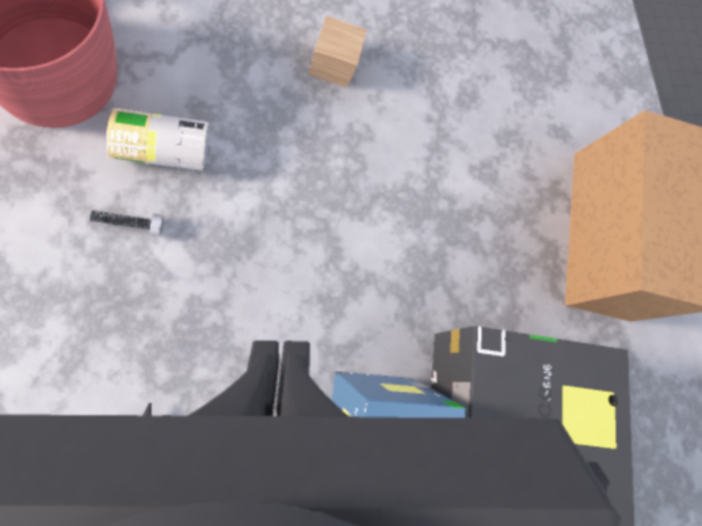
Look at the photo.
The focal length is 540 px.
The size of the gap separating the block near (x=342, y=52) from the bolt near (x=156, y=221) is 6.1 inches.
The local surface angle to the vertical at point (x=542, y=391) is 90°.
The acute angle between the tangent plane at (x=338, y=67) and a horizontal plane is 89°.
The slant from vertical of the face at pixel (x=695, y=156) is 90°.
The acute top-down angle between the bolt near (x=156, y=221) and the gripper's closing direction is 5°.
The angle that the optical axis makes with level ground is 72°.
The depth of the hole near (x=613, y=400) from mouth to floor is 0.3 inches.
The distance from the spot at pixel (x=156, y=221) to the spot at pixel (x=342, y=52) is 7.0 inches.
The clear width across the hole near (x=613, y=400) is 0.3 inches.
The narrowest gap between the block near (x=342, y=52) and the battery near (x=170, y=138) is 3.6 inches.
